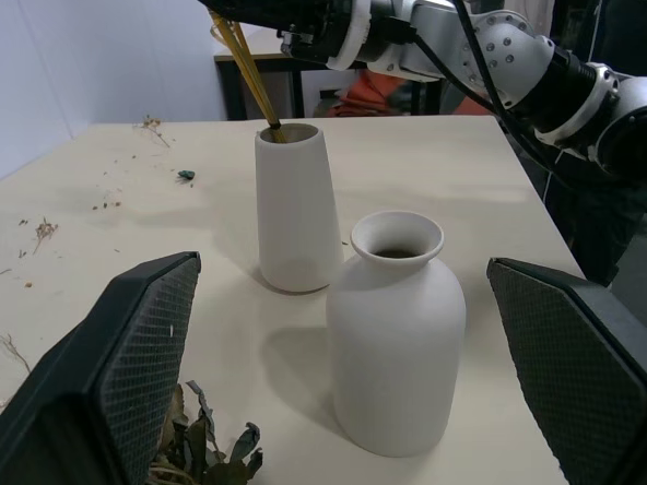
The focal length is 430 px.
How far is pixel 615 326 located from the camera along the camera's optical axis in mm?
67

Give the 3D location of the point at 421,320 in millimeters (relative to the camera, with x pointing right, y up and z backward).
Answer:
(48, -38, -212)

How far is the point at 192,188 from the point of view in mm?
581

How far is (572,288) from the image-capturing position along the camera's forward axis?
0.07 meters

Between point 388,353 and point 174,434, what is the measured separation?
0.368 feet

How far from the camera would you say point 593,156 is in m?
0.32

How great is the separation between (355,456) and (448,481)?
0.179 feet

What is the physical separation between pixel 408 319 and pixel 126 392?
0.537ft

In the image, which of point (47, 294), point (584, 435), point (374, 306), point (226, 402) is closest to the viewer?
point (584, 435)

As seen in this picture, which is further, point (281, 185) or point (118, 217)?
point (118, 217)

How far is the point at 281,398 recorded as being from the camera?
295 millimetres

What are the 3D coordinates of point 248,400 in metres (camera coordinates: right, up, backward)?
(-0.051, -0.108, -0.294)

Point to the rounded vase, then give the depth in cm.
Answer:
[397,339], 21.2 cm

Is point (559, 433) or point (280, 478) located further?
point (280, 478)

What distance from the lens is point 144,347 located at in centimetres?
7.0

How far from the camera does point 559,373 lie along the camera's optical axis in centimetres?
7.5

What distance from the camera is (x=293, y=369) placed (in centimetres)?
31.5

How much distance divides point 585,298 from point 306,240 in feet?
0.95
